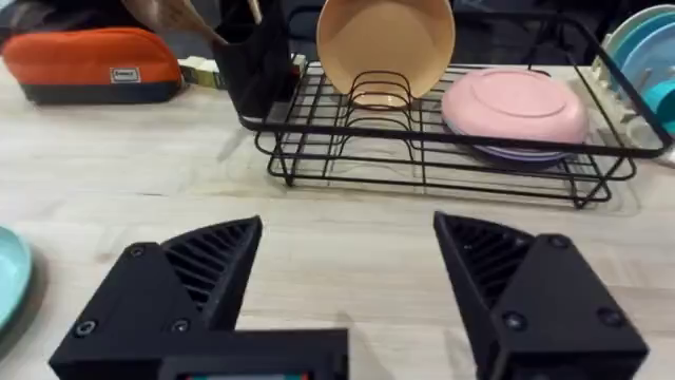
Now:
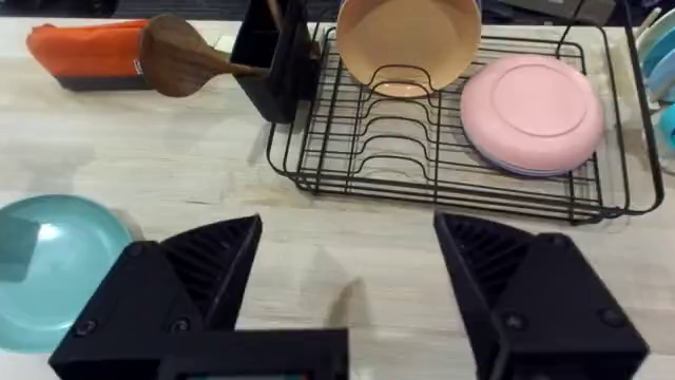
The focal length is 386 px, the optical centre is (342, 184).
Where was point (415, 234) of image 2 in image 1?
[402, 221]
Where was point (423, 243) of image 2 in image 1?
[415, 229]
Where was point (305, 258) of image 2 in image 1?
[273, 246]
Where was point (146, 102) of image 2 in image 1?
[114, 113]
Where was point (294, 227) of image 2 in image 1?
[263, 216]
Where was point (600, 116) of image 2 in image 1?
[582, 109]
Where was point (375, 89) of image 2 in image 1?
[355, 99]
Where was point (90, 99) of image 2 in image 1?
[53, 111]
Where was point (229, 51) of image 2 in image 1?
[210, 69]
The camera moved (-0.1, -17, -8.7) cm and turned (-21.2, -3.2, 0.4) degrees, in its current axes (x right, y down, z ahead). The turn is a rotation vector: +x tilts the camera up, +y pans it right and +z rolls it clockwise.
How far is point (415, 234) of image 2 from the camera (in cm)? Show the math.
Same point in image 1: (402, 221)
Lens distortion: small
Corrected for the turn = (402, 221) rotated by (21.2, 3.2, -0.4) degrees = (427, 74)
Shift in y = 74 - 234 = -160 px
Pixels from centre = 74 - 184 = -110 px
Depth = (focal length * move down - pixels from centre * move ahead) / shift = (386 * (-17) - (-110) * (-8.7)) / (-160) = (-6562 - 957) / (-160) = -7519 / (-160) = 47.0 cm
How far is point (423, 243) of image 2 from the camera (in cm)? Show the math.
Same point in image 1: (415, 229)
Lens distortion: small
Corrected for the turn = (415, 229) rotated by (21.2, 3.2, -0.4) degrees = (440, 83)
Shift in y = 83 - 243 = -160 px
Pixels from centre = 83 - 184 = -101 px
Depth = (focal length * move down - pixels from centre * move ahead) / shift = (386 * (-17) - (-101) * (-8.7)) / (-160) = (-6562 - 878.7) / (-160) = -7440.7 / (-160) = 46.5 cm
